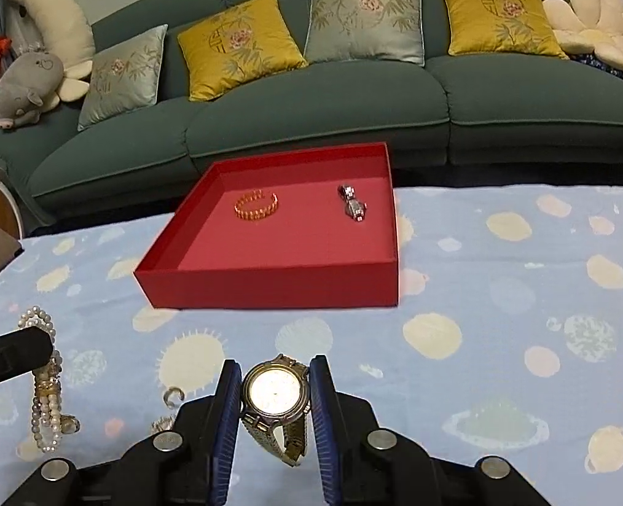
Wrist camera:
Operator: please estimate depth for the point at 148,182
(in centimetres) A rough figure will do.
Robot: 105 cm
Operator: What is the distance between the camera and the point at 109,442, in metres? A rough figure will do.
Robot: 0.24 m
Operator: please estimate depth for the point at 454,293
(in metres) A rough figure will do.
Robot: 0.31 m
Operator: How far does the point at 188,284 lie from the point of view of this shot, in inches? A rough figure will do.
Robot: 13 in
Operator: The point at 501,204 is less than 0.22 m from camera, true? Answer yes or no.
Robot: no
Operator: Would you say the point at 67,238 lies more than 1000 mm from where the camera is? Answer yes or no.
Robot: no
